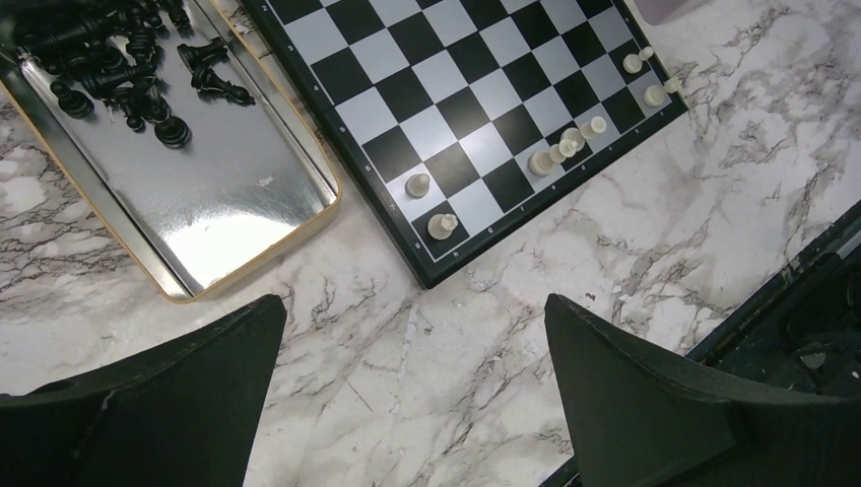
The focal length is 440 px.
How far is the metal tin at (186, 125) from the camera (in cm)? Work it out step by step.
Actual span: about 13.7 cm
Endpoints: (85, 198), (264, 70)
Span in pixels = sqrt((264 - 85)^2 + (198 - 70)^2) = 220 px
Distance from the camera = focal length * actual span / span in pixels = 440 * 13.7 / 220 = 27.4 cm
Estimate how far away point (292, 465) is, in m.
0.287
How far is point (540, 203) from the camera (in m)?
0.334
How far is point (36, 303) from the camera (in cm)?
26.0
